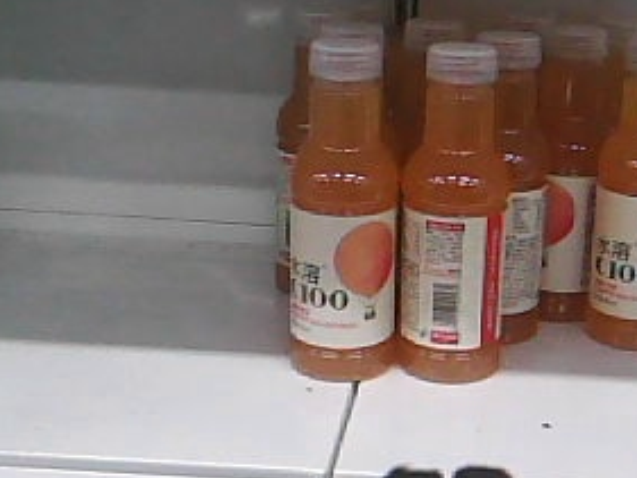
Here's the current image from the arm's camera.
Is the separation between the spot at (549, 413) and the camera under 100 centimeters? Yes
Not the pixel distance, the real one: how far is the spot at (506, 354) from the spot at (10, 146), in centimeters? Approx. 43.8 centimeters
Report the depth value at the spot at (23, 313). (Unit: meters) Approx. 0.764 meters
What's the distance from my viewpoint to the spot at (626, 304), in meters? Approx. 0.701 meters
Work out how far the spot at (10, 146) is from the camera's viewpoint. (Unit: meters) Approx. 0.911 meters
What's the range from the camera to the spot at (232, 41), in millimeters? Approx. 859 millimeters
